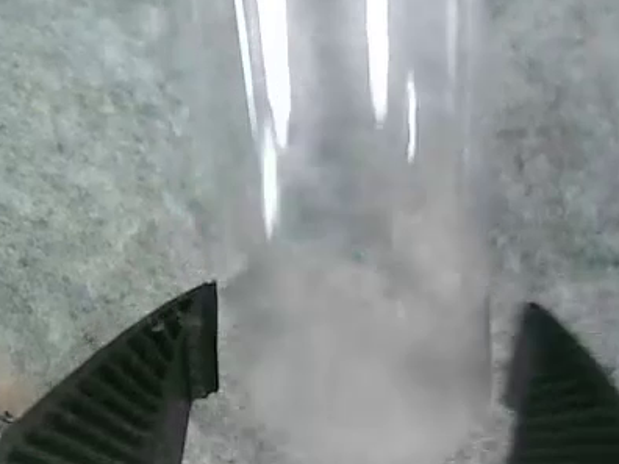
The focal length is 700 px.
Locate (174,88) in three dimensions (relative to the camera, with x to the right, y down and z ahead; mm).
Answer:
(-27, -28, 138)

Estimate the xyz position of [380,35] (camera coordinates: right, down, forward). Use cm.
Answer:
(1.3, -3.5, 12.6)

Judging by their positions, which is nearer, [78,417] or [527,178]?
[78,417]

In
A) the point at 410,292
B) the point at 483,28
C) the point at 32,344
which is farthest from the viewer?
the point at 32,344

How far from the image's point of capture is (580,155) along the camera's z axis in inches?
5.28

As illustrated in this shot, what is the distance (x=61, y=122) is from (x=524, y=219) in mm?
97

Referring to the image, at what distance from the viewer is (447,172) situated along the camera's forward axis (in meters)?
0.14

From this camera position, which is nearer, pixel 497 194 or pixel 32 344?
pixel 497 194

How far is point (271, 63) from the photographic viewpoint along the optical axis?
0.13 m

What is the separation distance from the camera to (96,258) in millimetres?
165

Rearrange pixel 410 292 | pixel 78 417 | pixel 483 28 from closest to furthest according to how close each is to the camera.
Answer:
pixel 78 417
pixel 483 28
pixel 410 292

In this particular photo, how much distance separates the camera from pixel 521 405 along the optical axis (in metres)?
0.10

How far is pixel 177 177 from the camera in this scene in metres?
0.15

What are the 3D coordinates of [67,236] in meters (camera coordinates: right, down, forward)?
(-0.056, 0.001, 0.163)

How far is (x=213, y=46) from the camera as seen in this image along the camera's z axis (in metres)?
0.13

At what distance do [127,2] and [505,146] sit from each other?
0.250 feet

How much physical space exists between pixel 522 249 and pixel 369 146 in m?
0.04

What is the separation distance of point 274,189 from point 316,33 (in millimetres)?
32

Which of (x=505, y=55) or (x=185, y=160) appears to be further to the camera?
(x=185, y=160)

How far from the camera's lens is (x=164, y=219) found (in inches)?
6.11

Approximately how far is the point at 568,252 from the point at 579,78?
3.7cm

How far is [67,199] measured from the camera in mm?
157
